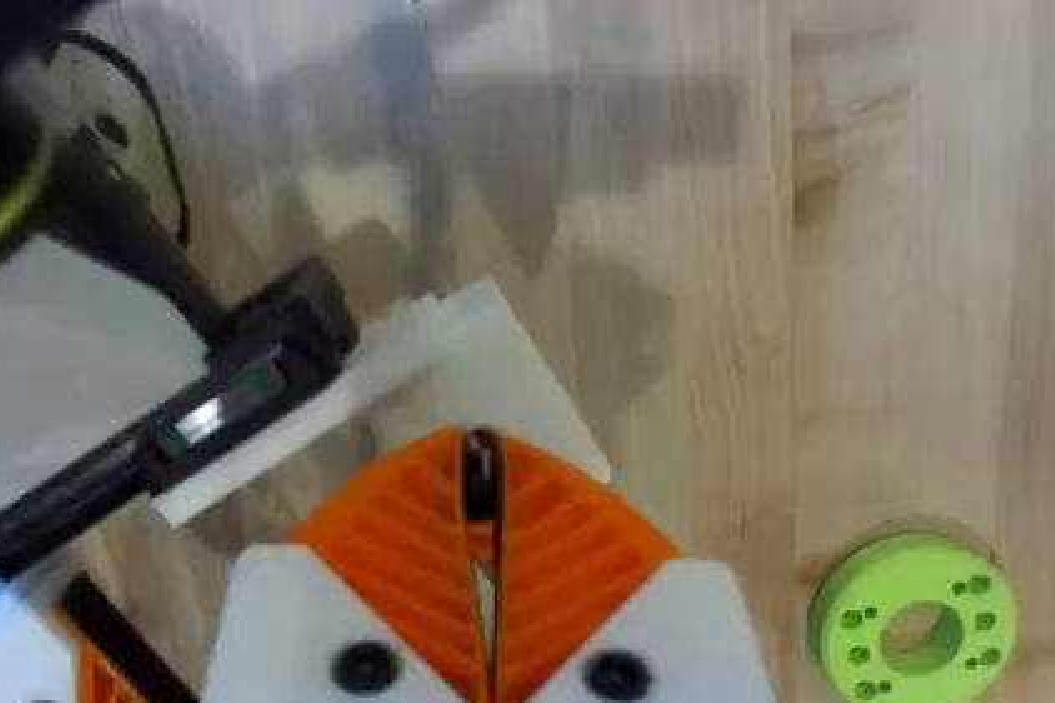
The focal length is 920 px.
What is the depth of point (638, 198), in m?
0.36
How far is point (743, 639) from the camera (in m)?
0.14
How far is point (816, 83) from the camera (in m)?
0.35
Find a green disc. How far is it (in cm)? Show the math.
Position in the image: (903, 676)
Edge pixels: (811, 625), (1016, 625)
Size in pixels = 1016 − 811 = 205 px
Actual size ≈ 9.0 cm
Distance from the camera = focal length × actual size / size in pixels = 920 × 9.0 / 205 = 40.4 cm
